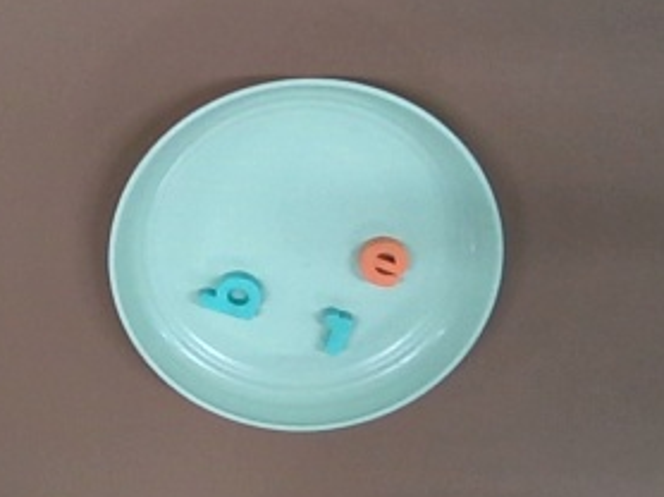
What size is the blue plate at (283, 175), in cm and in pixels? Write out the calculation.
Actual span ≈ 19.6 cm
Edge pixels: (111, 255), (502, 255)
Span in the image = 502 − 111 = 391 px
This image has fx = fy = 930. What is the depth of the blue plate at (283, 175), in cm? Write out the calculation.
Depth = focal length × actual span / span in the image = 930 × 19.6 / 391 = 46.6 cm
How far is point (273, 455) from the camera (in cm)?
54.5
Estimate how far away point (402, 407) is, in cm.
52.6
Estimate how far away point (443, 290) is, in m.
0.483
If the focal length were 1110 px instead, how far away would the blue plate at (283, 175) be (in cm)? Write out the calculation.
Depth = focal length × actual span / span in the image = 1110 × 19.6 / 391 = 55.6 cm
